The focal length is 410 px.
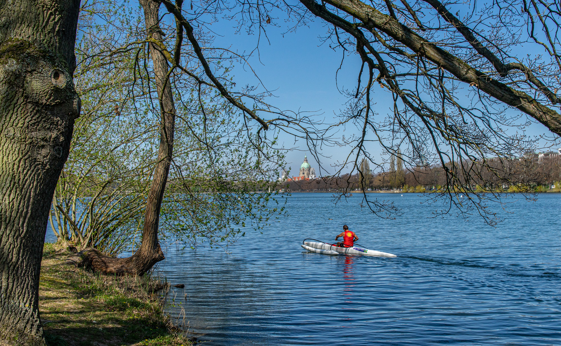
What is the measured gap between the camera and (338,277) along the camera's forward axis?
1395 centimetres

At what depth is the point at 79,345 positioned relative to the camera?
4.67m

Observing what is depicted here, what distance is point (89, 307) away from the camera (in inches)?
247

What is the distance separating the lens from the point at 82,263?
350 inches

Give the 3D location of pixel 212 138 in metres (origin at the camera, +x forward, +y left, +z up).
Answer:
(10.05, 1.65, 0.83)

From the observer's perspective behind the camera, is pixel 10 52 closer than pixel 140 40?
Yes

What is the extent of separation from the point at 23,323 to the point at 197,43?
12.1 feet

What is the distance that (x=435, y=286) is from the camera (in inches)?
489

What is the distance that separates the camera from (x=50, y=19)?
346 centimetres

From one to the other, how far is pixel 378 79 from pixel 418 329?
5.76 metres

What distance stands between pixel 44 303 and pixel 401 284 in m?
9.97

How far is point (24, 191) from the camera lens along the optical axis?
3.40 metres

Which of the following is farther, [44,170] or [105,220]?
[105,220]

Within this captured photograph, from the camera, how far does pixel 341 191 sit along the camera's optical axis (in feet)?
19.2

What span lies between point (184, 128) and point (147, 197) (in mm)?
2248

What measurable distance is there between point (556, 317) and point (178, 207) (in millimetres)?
9296

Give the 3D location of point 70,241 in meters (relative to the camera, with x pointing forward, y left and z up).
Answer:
(11.34, 5.80, -1.88)

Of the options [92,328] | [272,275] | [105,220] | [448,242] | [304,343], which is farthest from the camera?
[448,242]

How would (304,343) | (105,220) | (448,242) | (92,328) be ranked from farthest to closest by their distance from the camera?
(448,242) > (105,220) > (304,343) > (92,328)

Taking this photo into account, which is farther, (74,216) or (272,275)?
(272,275)

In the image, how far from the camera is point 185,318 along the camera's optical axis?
8531 mm

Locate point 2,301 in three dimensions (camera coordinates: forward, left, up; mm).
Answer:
(3451, 2336, -1082)

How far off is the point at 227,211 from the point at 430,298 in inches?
231
